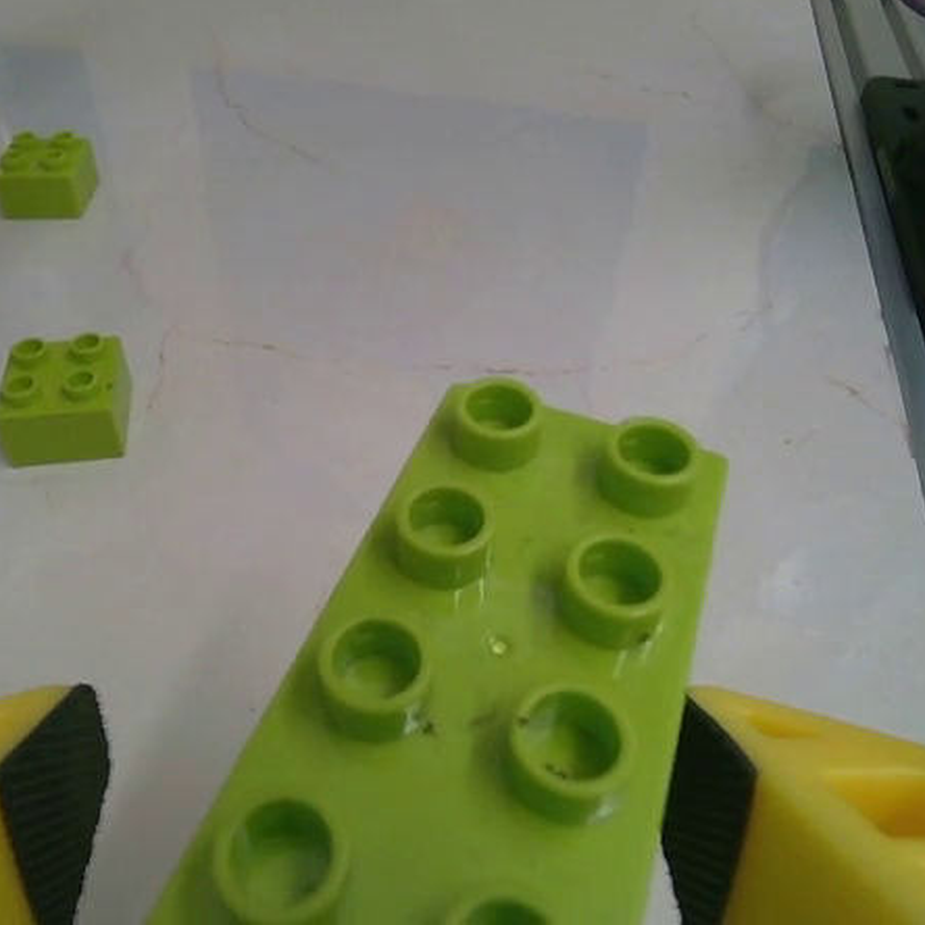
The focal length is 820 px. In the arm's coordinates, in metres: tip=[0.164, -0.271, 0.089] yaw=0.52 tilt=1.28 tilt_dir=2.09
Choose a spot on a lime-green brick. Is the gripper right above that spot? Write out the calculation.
Lime-green brick: at (457, 759)
Going straight down, the gripper lands at: (377, 728)
Offset right in the picture: about 0.007 m
Offset up in the picture: about -0.014 m
Picture right, in the arm's axes = (cos(yaw), sin(yaw)) = (cos(0.52), sin(0.52)) = (0.868, 0.497)
Picture up, in the arm's axes = (-sin(yaw), cos(yaw)) = (-0.497, 0.868)
Move = offset right * picture right + offset up * picture up = 0.007 * (0.868, 0.497) + (-0.014) * (-0.497, 0.868) = (0.013, -0.009) m
New position = tip + move = (0.164, -0.271) + (0.013, -0.009) = (0.177, -0.280) m
Length of the move = sqrt(0.013^2 + (-0.009)^2) = 0.016 m
Lined up (within 0.02 m)? 0.016 < 0.02, so yes
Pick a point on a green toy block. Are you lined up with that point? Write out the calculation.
Green toy block: at (63, 398)
Going straight down, the gripper lands at: (377, 728)
Offset right in the picture: about -0.083 m
Offset up in the picture: about 0.122 m
Picture right, in the arm's axes = (cos(yaw), sin(yaw)) = (cos(0.52), sin(0.52)) = (0.868, 0.497)
Picture up, in the arm's axes = (-sin(yaw), cos(yaw)) = (-0.497, 0.868)
Move = offset right * picture right + offset up * picture up = -0.083 * (0.868, 0.497) + 0.122 * (-0.497, 0.868) = (-0.133, 0.065) m
New position = tip + move = (0.164, -0.271) + (-0.133, 0.065) = (0.031, -0.206) m
Length of the move = sqrt((-0.133)^2 + 0.065^2) = 0.148 m
Lined up (within 0.02 m)? 0.148 >= 0.02, so no
